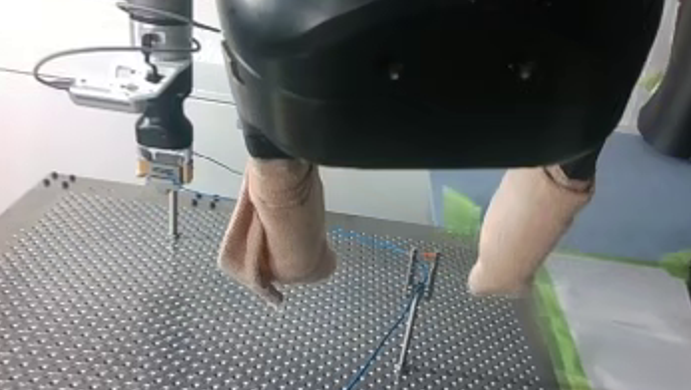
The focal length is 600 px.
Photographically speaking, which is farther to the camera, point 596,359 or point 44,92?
point 44,92

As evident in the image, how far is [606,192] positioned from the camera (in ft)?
4.241

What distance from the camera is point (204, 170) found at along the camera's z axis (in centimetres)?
146.4

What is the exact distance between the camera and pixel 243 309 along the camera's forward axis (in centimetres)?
78.8

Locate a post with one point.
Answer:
[419, 275]

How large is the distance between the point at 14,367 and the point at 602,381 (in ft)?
2.288

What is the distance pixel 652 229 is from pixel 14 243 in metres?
1.119

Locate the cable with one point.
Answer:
[361, 371]

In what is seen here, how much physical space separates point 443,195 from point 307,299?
44.8 centimetres

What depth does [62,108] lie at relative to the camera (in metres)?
1.438

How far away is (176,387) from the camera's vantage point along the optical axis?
25.66 inches

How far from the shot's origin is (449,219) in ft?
3.688

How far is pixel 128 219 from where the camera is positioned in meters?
0.954

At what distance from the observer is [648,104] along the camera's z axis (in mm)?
1558

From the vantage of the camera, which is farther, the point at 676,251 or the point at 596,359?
the point at 676,251

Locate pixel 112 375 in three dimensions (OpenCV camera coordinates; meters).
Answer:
(-0.251, 0.195, 0.659)

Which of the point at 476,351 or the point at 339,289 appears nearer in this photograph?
the point at 476,351

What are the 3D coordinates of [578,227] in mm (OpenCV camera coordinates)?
(460, 65, 1177)

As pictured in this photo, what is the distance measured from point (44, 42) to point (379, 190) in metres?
0.936
